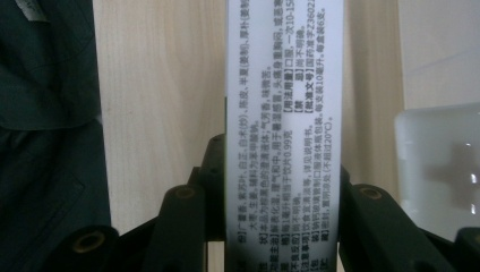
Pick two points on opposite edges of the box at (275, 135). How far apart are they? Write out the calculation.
True size: about 3.1 cm
Endpoints: (225, 135), (340, 136)
Apparent size = sqrt((340 - 225)^2 + (136 - 135)^2) = 115 px
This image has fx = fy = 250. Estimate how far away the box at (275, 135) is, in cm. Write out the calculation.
Distance from the camera = focal length * true size / apparent size = 250 * 3.1 / 115 = 6.7 cm
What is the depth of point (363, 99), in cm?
17.4
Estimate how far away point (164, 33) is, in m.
0.168
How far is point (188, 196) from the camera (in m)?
0.071
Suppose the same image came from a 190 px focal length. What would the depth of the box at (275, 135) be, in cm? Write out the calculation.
Distance from the camera = focal length * true size / apparent size = 190 * 3.1 / 115 = 5.1 cm
